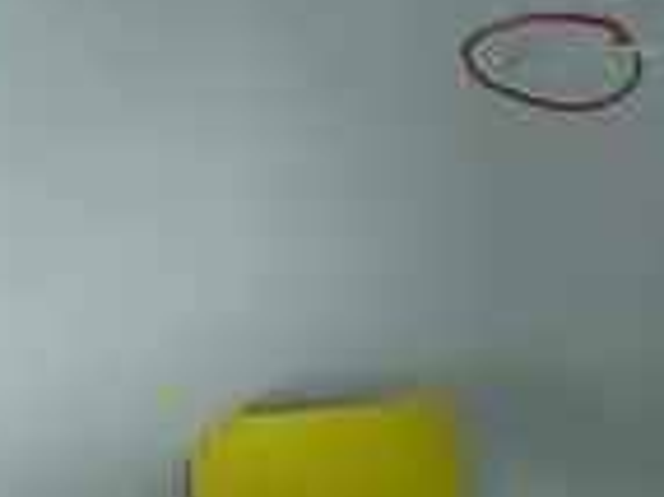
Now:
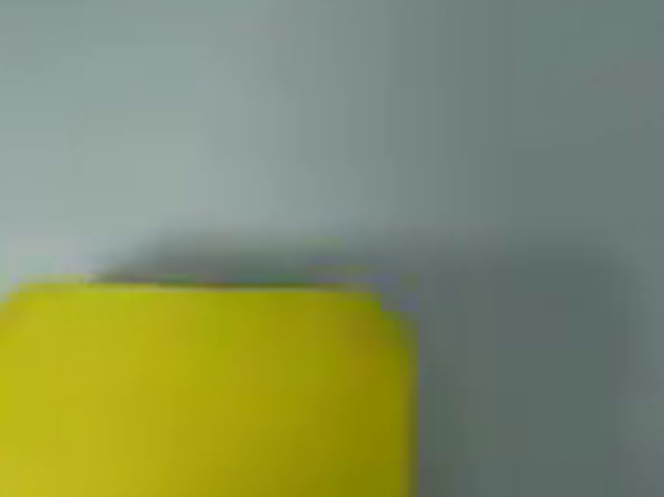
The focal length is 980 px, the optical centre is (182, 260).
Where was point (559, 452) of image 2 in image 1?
out of view
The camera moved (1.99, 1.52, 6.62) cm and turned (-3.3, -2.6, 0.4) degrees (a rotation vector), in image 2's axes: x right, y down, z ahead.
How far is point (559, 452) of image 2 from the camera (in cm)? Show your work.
Same point in image 1: out of view, so can't triangulate
Estimated depth ≈ 13.3 cm
